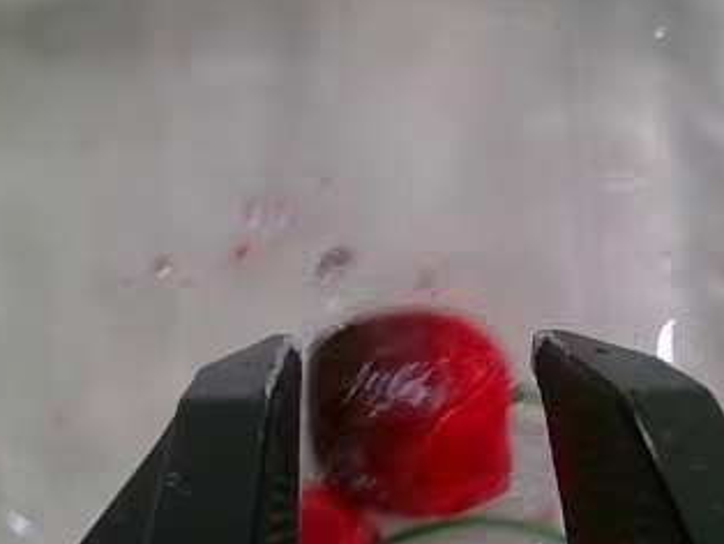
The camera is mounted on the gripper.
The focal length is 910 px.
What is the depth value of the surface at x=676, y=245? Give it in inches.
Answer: 5.6
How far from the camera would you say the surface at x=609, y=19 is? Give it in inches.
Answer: 5.4
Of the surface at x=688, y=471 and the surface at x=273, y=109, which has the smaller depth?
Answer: surface at x=688, y=471
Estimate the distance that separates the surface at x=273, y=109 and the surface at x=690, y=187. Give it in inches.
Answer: 2.6
